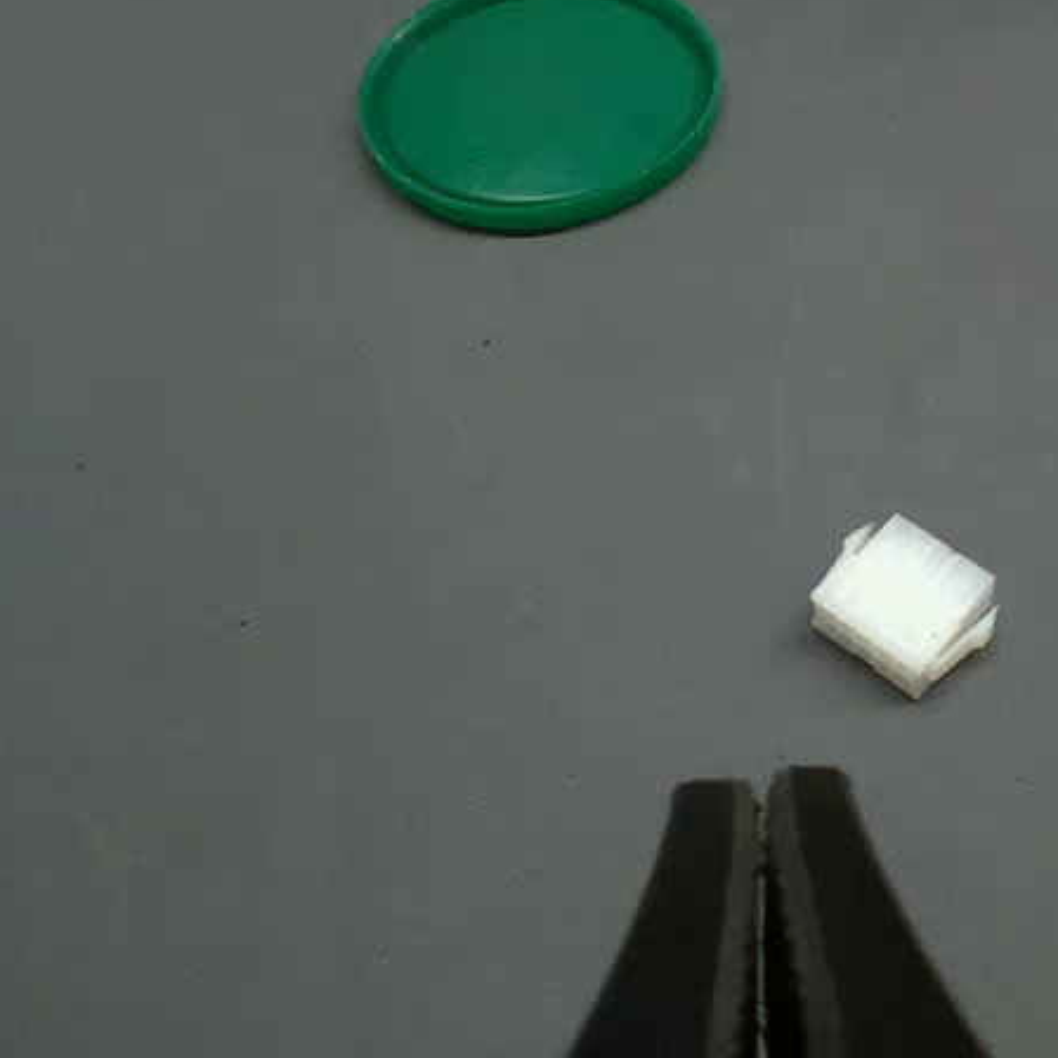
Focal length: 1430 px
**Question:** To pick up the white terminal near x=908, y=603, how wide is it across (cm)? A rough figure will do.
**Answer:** ~3 centimeters

